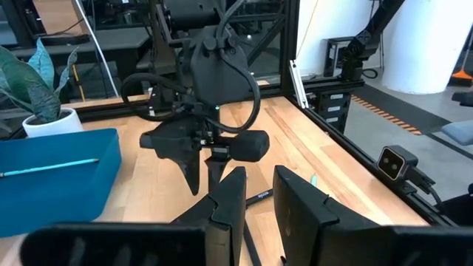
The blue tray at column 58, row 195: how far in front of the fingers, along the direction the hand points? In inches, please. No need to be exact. About 7 in.
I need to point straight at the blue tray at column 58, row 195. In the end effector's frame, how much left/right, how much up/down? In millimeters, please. Shift 255 mm to the left and 130 mm down.
